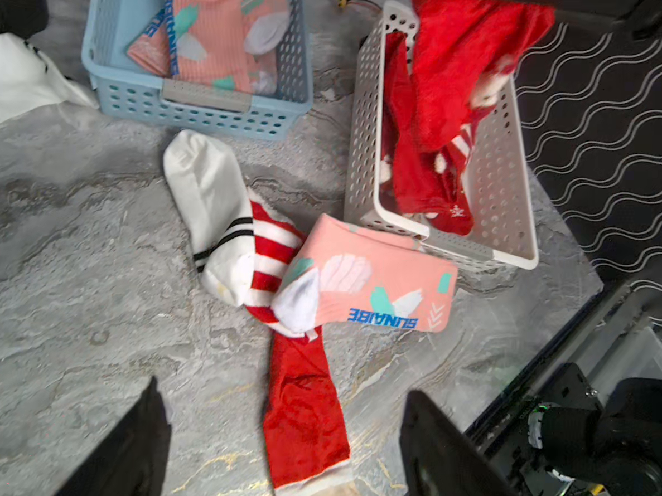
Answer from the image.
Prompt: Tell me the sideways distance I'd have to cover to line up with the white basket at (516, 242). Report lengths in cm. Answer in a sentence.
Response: The lateral move that lines the hand up with the white basket at (516, 242) is 26.4 cm to the right.

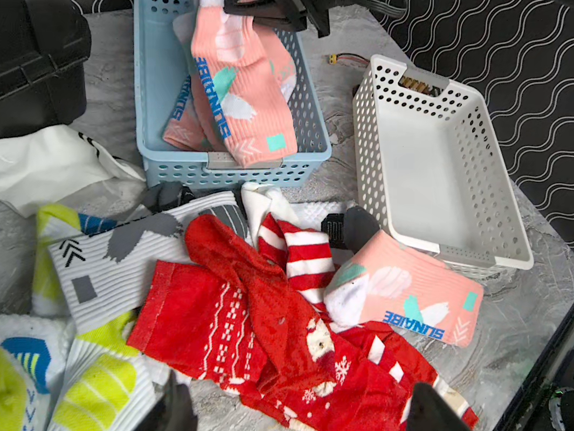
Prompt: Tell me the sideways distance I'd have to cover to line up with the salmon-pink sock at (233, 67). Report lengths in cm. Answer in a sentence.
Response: The lateral move that lines the hand up with the salmon-pink sock at (233, 67) is 8.0 cm to the left.

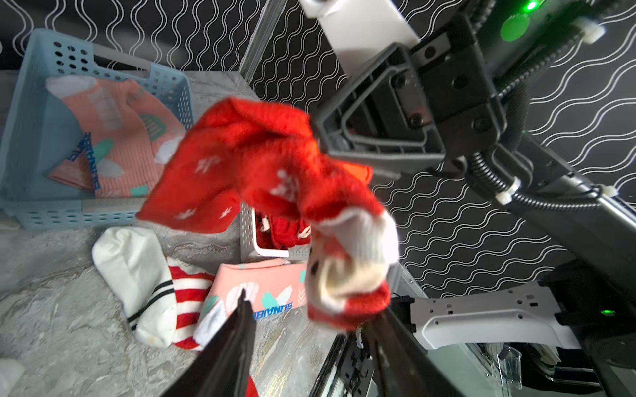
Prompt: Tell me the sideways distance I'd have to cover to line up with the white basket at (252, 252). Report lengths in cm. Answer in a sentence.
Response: The lateral move that lines the hand up with the white basket at (252, 252) is 10.2 cm to the left.

